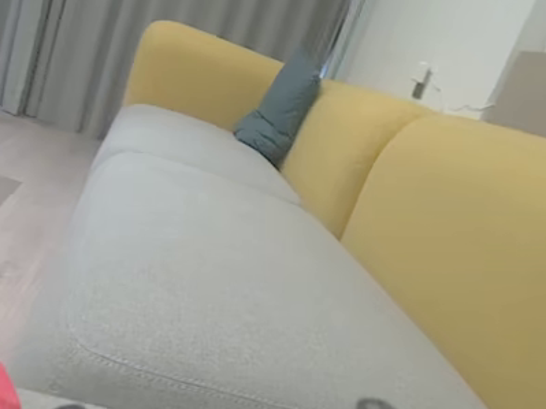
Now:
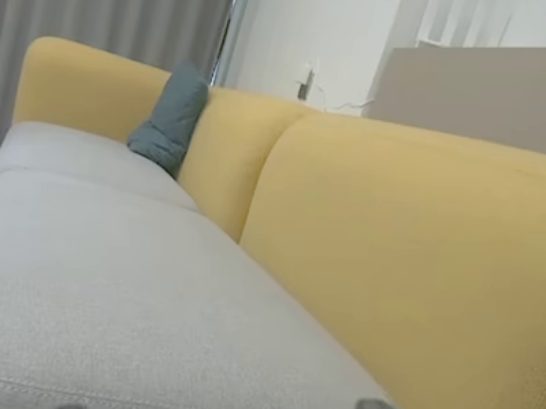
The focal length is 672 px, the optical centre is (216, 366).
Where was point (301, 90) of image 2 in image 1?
[417, 89]
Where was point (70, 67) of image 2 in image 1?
[184, 53]
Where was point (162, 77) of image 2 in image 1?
[274, 67]
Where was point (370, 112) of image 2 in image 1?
[490, 117]
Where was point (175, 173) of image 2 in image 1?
[280, 164]
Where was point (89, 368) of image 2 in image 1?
[200, 358]
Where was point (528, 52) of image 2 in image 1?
out of view
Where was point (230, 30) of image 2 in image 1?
[346, 23]
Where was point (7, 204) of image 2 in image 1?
[121, 186]
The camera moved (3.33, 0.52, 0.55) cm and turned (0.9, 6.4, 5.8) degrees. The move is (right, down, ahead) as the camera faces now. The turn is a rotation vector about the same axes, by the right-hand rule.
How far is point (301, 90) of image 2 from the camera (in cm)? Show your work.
In image 1: (417, 89)
Lens distortion: small
With the camera's turn undone = (417, 89) rotated by (-0.9, -6.4, -5.8) degrees = (309, 93)
Disparity in x = 309 - 301 = 8 px, too small to triangulate
Estimated depth ≈ 236.0 cm
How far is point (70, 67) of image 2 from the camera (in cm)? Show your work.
In image 1: (184, 53)
Lens distortion: small
With the camera's turn undone = (184, 53) rotated by (-0.9, -6.4, -5.8) degrees = (77, 70)
Disparity in x = 77 - 70 = 7 px, too small to triangulate
Estimated depth ≈ 264.8 cm
